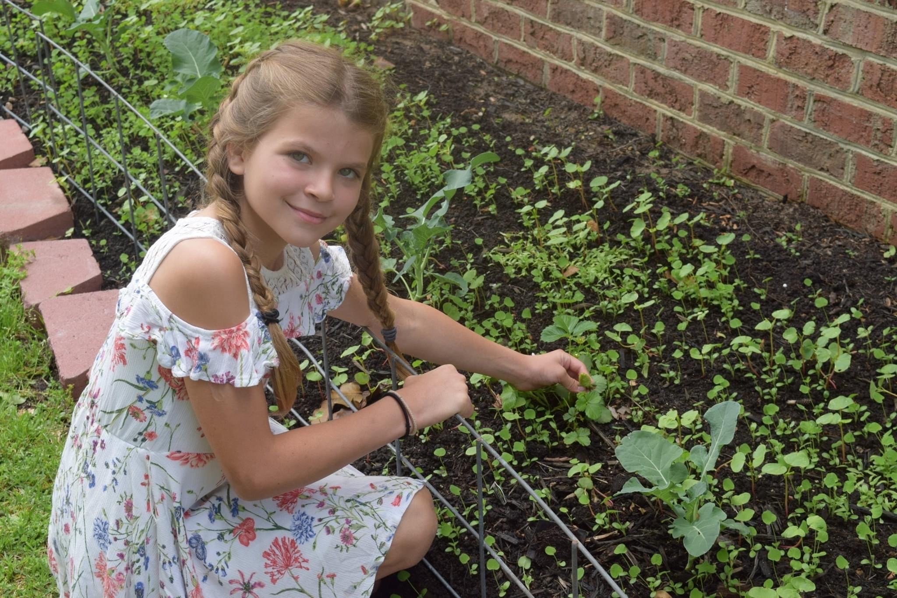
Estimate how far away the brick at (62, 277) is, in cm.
353.1
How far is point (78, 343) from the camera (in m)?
3.213
